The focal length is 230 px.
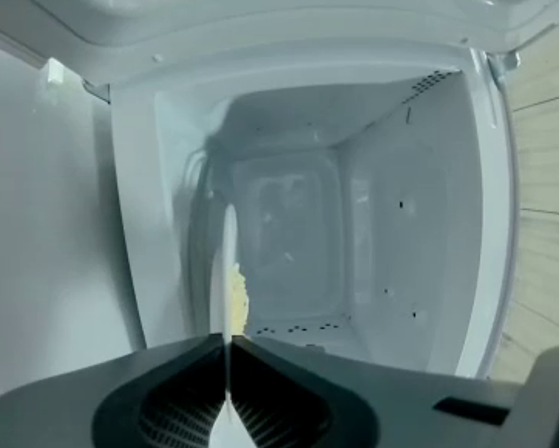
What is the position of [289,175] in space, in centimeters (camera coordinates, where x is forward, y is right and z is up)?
(36.5, 1.7, 7.6)

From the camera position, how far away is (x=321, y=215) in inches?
15.34

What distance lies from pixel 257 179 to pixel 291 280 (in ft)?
0.60

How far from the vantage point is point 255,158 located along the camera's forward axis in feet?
1.13

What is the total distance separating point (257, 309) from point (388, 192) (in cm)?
28.8

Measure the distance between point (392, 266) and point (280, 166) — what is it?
21.0 cm

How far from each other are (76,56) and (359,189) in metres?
0.34

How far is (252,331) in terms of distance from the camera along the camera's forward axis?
38.4 cm

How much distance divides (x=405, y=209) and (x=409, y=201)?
0.52 inches

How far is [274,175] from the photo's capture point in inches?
14.23

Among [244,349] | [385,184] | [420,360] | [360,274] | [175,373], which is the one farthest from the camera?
[360,274]

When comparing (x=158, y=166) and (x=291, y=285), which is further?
(x=291, y=285)

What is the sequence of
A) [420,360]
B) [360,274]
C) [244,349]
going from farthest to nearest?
[360,274]
[420,360]
[244,349]

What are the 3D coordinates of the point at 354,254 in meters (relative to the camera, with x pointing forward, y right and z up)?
(0.381, 0.122, -0.048)

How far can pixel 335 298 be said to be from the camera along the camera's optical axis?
42.2cm

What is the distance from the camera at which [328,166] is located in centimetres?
37.2

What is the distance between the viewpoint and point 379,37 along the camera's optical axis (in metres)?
0.09

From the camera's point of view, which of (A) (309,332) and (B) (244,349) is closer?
(B) (244,349)

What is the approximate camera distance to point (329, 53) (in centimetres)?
9.9

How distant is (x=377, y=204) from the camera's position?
0.30 meters

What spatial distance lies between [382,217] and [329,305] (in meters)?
0.20

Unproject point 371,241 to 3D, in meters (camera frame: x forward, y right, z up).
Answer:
(0.333, 0.131, -0.025)
